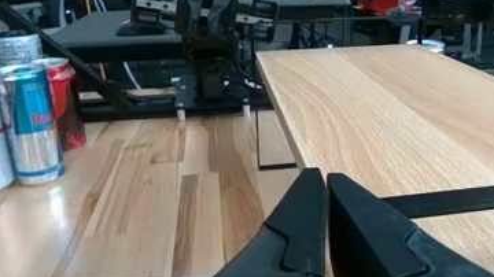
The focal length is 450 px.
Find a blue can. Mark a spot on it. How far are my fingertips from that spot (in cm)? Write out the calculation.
Where the fingertips would meet: at (335, 186), depth ≈ 10.9 cm
Blue can: at (19, 78), depth ≈ 49.3 cm
Ahead = object depth − fingertip depth = 49.3 − 10.9 = 38.4 cm
Right of the fingertips ≈ -31.5 cm
Down from the fingertips ≈ -5.4 cm
Total distance = √(ahead² + right² + down²) = √(38.4² + (-31.5)² + (-5.4)²) = 50.0 cm
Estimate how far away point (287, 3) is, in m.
1.137
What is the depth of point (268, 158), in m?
0.589
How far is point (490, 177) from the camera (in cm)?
21.8
